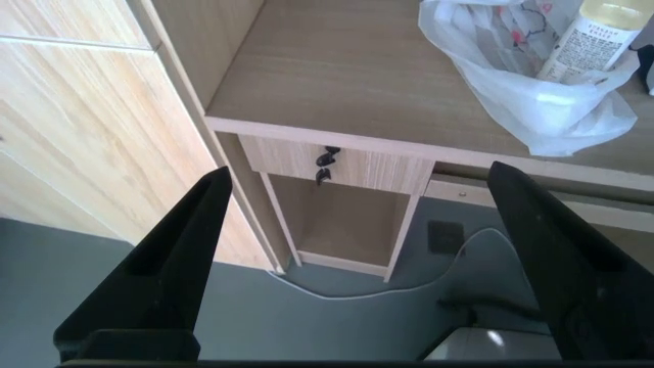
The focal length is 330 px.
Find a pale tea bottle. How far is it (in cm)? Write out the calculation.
Position in the image: (605, 37)
Edge pixels: (572, 22), (621, 55)
Span in the image = √((621 − 572)² + (55 − 22)²) = 59 px
Actual span ≈ 5.8 cm
Distance = focal length × actual span / span in the image = 330 × 5.8 / 59 = 32.4 cm
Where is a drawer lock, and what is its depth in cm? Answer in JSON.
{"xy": [327, 163], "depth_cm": 45.3}
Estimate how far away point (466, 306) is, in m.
0.947
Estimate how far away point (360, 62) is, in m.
0.470
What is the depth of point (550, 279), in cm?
8.9
